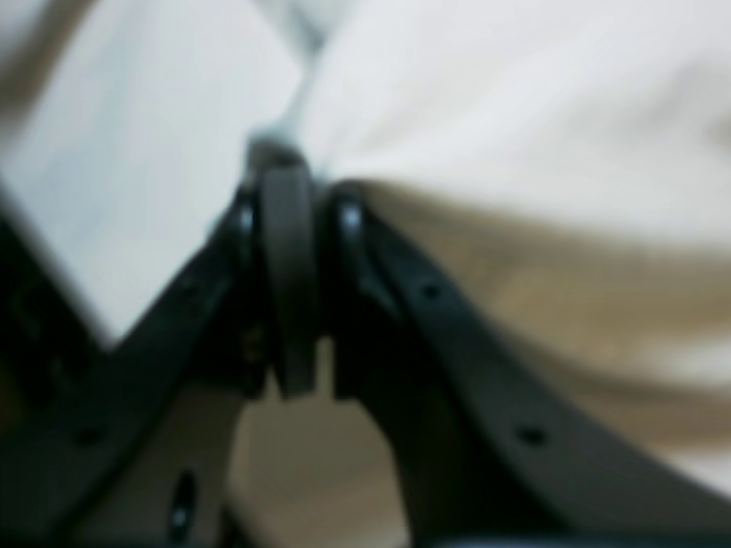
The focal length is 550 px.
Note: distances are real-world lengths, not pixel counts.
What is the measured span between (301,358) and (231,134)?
0.175 meters

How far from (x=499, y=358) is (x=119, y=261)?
21.3cm

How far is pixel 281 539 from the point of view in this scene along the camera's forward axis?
19.1cm

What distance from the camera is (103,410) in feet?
0.197

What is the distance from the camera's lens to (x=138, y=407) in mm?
61

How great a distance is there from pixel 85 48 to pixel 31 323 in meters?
1.053

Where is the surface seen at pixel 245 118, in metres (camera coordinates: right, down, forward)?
(-0.057, -0.073, 0.249)

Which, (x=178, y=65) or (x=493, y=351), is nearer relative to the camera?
(x=493, y=351)

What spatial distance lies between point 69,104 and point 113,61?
0.101ft

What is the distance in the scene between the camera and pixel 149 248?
240 mm

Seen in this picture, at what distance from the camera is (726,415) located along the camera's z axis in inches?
7.77

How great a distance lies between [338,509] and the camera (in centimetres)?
19.4

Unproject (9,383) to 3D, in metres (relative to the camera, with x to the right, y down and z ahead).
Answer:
(-0.751, 0.232, 1.098)

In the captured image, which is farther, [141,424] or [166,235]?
[166,235]

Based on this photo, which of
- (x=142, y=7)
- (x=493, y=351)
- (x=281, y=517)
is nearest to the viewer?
(x=493, y=351)

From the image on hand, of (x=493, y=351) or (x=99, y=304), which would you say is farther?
(x=99, y=304)

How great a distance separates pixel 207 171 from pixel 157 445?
0.666 feet

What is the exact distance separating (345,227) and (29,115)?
9.23 inches

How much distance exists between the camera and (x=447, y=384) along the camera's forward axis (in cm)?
6.8

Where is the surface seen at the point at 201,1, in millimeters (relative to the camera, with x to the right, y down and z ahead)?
(-84, -140, 267)

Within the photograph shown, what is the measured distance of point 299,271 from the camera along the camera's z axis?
0.320 feet

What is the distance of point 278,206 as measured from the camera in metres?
0.100

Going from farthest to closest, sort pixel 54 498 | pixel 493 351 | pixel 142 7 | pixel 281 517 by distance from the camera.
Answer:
pixel 142 7 → pixel 281 517 → pixel 493 351 → pixel 54 498
